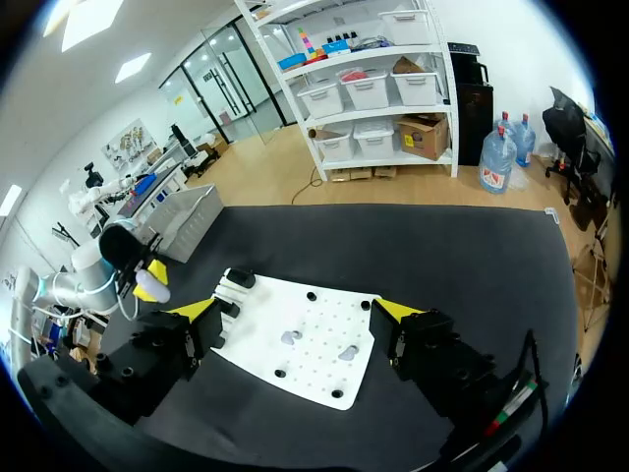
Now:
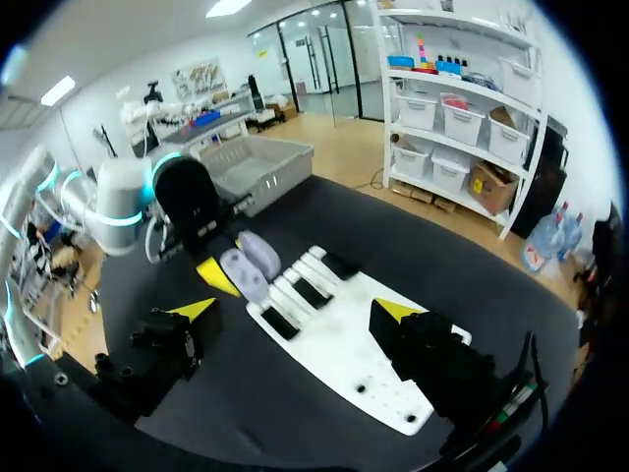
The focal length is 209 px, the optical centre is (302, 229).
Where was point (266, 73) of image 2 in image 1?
[187, 117]
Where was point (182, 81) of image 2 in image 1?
[114, 153]
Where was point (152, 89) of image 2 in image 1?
[90, 172]
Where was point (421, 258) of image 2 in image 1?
[315, 243]
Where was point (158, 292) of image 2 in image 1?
hidden
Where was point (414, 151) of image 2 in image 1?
[336, 137]
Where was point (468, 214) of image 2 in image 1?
[412, 170]
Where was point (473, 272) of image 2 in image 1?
[375, 234]
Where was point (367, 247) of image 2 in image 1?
[267, 252]
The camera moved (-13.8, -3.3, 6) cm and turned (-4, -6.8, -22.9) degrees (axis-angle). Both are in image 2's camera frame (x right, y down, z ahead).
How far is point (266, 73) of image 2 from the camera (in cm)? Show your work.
Match in image 1: (187, 117)
Lens distortion: too large to triangulate
Depth by eye ≈ 364.3 cm
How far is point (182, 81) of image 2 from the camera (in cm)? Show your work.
Match in image 1: (114, 153)
Lens distortion: too large to triangulate
Depth by eye ≈ 272.3 cm
